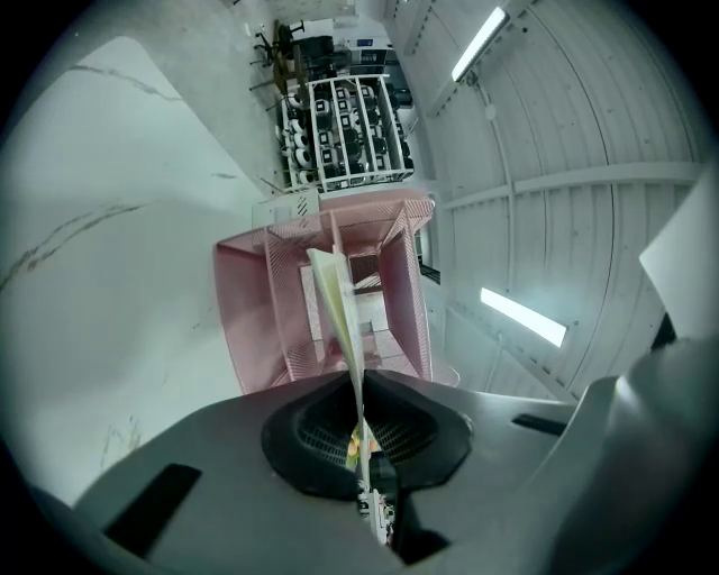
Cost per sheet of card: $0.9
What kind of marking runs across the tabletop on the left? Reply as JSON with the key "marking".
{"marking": "dark marble-like veins"}

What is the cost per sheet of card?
$0.9 per sheet

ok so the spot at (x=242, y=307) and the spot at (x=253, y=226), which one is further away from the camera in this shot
The spot at (x=253, y=226)

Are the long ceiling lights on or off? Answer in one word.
On

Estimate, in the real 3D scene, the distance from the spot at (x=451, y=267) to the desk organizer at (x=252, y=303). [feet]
11.8 feet

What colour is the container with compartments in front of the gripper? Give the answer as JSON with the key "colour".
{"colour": "pink"}

